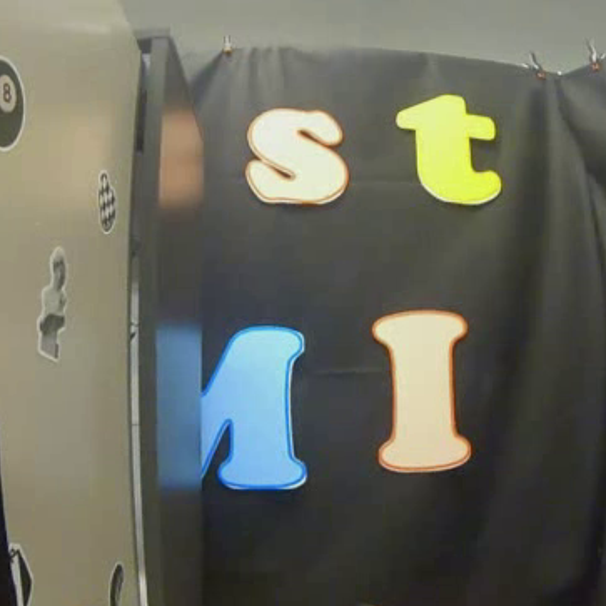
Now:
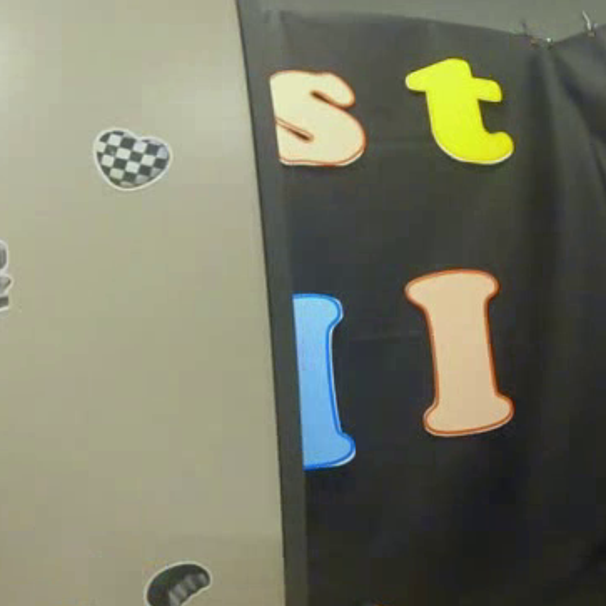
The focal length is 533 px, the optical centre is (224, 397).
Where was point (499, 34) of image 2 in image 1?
[506, 68]
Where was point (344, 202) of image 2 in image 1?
[319, 239]
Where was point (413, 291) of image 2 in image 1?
[379, 329]
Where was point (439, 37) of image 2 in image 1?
[439, 72]
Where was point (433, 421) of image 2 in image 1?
[387, 456]
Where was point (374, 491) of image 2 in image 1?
[322, 519]
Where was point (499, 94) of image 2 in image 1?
[493, 131]
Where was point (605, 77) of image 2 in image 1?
[603, 111]
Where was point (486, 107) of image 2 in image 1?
[477, 145]
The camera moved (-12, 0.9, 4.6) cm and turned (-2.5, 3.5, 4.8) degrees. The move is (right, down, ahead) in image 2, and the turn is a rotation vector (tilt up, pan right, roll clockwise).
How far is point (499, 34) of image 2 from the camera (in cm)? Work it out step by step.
In image 1: (506, 68)
Lens distortion: too large to triangulate
Depth by eye: about 79.9 cm
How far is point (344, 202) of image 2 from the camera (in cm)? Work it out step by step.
In image 1: (319, 239)
Lens distortion: too large to triangulate
Depth by eye: about 83.6 cm
